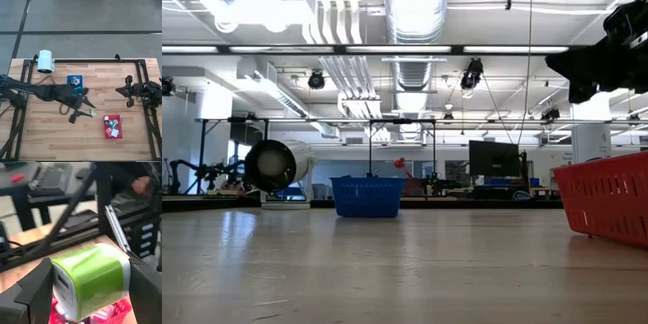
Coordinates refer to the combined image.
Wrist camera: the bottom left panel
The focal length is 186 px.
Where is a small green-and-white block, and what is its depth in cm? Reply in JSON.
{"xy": [90, 279], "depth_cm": 8.6}
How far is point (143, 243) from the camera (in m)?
0.71
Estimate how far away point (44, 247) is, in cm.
57.4
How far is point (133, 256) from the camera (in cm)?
53.7
